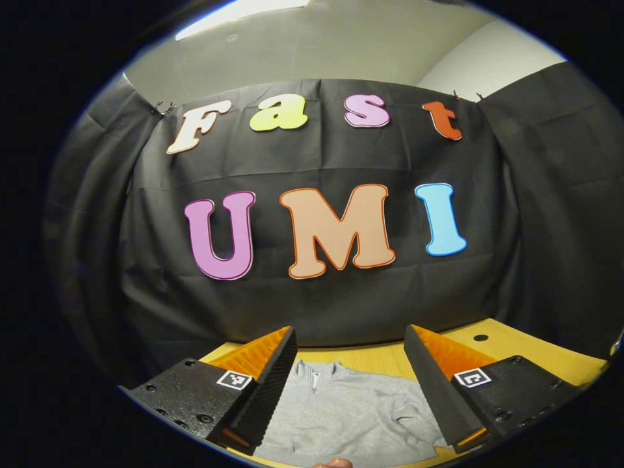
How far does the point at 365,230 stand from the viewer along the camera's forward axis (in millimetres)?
622

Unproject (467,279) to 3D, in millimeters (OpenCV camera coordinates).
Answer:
(546, 189, 570)

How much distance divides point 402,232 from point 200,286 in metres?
0.736

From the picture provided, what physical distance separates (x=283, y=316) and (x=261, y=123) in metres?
0.820

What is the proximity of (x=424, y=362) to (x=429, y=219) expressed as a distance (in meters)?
0.648

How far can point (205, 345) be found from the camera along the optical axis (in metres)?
0.666

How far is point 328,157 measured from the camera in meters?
0.665

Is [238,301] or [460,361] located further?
[238,301]

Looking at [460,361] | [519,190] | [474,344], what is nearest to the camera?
[460,361]

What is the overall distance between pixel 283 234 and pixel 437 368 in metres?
0.596

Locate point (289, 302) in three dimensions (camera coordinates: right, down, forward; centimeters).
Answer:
(-7.9, 25.1, 64.1)

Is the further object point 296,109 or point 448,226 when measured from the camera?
point 296,109

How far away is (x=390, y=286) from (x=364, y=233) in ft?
0.696

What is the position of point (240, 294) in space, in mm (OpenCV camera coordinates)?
(-250, 230, 655)

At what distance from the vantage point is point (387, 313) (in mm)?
605

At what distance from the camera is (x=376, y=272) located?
0.615m

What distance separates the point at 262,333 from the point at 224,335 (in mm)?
182

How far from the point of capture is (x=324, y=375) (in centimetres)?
43.1

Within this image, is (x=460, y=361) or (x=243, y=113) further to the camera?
(x=243, y=113)

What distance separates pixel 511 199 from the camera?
58.7cm

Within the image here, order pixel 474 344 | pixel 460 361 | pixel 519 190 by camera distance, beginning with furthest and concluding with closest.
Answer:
pixel 519 190, pixel 474 344, pixel 460 361

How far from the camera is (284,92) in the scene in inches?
29.22

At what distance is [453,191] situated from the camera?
630 millimetres
